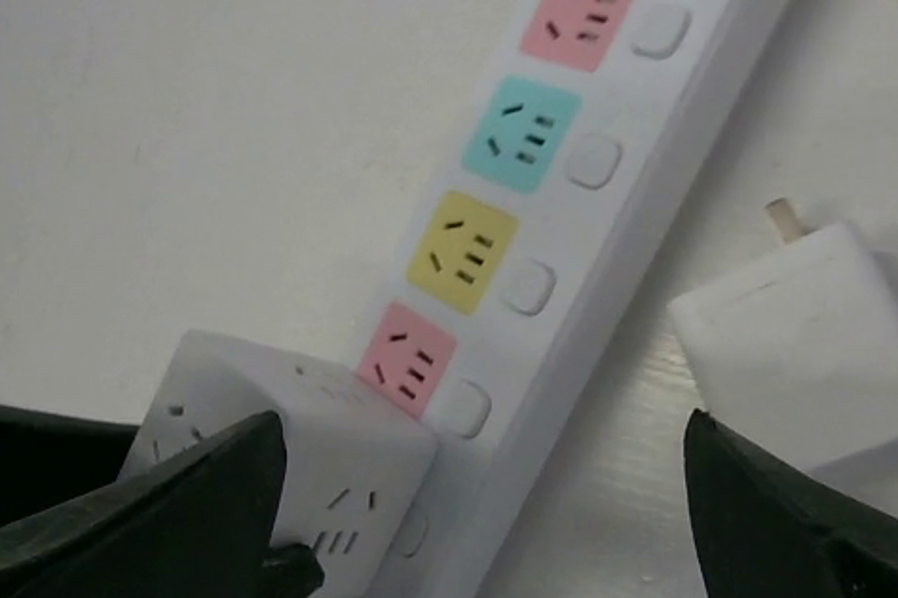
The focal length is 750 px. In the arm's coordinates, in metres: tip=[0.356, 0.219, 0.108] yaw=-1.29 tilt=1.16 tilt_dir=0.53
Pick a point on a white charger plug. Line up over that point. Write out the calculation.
White charger plug: pixel (815, 346)
Going straight down, the gripper lands at: (649, 459)
Error right in the image: about 0.054 m
Error up in the image: about 0.025 m
Image right, in the arm's axes = (cos(yaw), sin(yaw)) = (cos(-1.29), sin(-1.29)) = (0.277, -0.961)
Image up, in the arm's axes = (-sin(yaw), cos(yaw)) = (0.961, 0.277)
Move = error right * image right + error up * image up = 0.054 * (0.277, -0.961) + 0.025 * (0.961, 0.277) = (0.039, -0.045) m
Target = tip + move = (0.356, 0.219) + (0.039, -0.045) = (0.395, 0.174) m
Distance to move = sqrt(0.039^2 + (-0.045)^2) = 0.060 m
Already lined up (within 0.02 m)? 0.060 >= 0.02, so no
